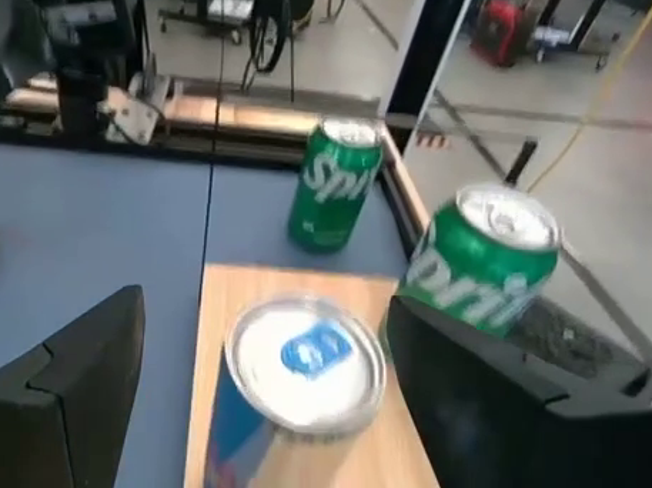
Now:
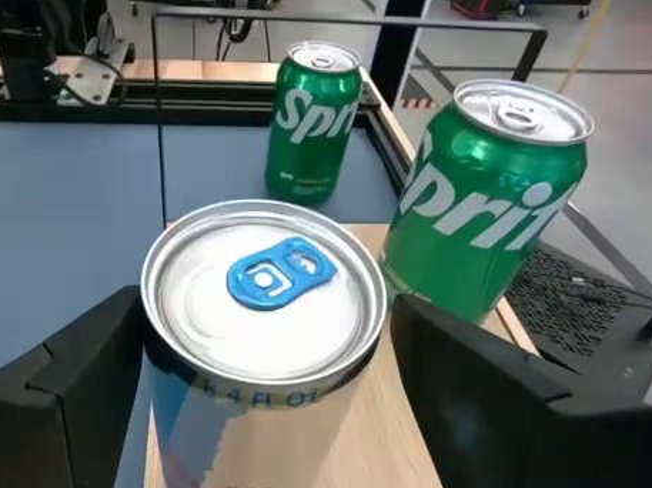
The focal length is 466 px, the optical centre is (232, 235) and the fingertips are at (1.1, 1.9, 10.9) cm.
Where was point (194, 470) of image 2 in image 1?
[243, 479]
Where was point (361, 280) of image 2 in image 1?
[369, 358]
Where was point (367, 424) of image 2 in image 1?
[365, 452]
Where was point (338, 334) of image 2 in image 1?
[351, 396]
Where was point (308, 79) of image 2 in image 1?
[335, 149]
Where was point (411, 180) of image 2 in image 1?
[417, 254]
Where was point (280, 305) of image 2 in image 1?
[313, 371]
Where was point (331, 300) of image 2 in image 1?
[347, 370]
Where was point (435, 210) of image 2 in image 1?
[435, 285]
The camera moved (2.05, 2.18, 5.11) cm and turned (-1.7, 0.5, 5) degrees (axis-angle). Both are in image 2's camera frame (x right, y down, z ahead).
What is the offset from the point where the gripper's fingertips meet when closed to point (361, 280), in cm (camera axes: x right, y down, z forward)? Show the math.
In image 1: (369, 358)
Lens distortion: small
With the camera's turn undone = (369, 358) rotated by (1.7, -0.5, -5) degrees = (373, 331)
Parallax in y = 331 - 280 = 51 px
Pixels from centre = 331 - 235 = 96 px
Depth = (focal length * move down - pixels from centre * move ahead) / parallax = (466 * 2.18 - 96 * 5.11) / 51 = (1015.88 - 490.56) / 51 = 525.32 / 51 = 10.3 cm
Right of the camera = (x - centre x) * depth / focal length = (361 - 232) * 10.3 / 466 = 2.9 cm
Down from the camera = (y - centre y) * depth / focal length = (280 - 235) * 10.3 / 466 = 1.0 cm
From the fingertips = (right, down, depth) - fingertips = (2.9, 1.0, 10.3) - (1.1, 1.9, 10.9) = (1.8, -0.9, -0.6) cm
Between the fingers? yes
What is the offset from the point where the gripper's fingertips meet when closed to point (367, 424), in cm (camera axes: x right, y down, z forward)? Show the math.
In image 1: (365, 452)
Lens distortion: small
With the camera's turn undone = (365, 452) rotated by (1.7, -0.5, -5) degrees = (376, 423)
Parallax in x = 376 - 367 = 9 px, too small to triangulate
Estimated depth: about 21.6 cm
Right of the camera = (x - centre x) * depth / focal length = (367 - 232) * 21.6 / 466 = 6.3 cm
Down from the camera = (y - centre y) * depth / focal length = (424 - 235) * 21.6 / 466 = 8.8 cm
From the fingertips = (right, down, depth) - fingertips = (6.3, 8.8, 21.6) - (1.1, 1.9, 10.9) = (5.2, 6.9, 10.7) cm
Between the fingers? no
